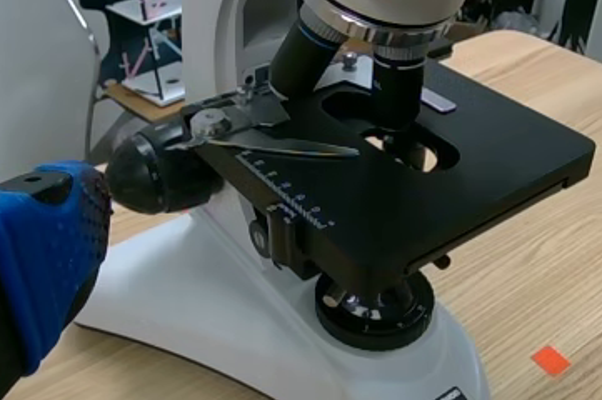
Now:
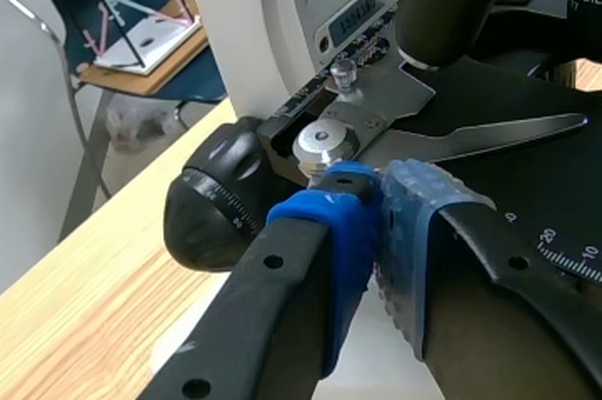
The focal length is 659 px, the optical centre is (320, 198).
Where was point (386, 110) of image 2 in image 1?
[256, 119]
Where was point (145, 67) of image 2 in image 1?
[163, 100]
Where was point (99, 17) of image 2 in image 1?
[140, 46]
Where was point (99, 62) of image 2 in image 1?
[126, 83]
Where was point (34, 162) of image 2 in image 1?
[36, 149]
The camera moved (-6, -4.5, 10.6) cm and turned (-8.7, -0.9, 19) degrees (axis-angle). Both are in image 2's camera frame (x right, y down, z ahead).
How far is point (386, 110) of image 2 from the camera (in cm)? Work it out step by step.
Match in image 1: (256, 119)
Lens distortion: small
Corrected for the turn = (256, 119) rotated by (8.7, 0.9, -19) degrees = (225, 41)
Shift in x = 225 - 386 = -161 px
Pixels from centre = 225 - 320 = -95 px
Depth = (focal length * move right - pixels from centre * move ahead) / shift = (659 * (-6) - (-95) * 10.6) / (-161) = (-3954 - (-1007)) / (-161) = -2947 / (-161) = 18.3 cm
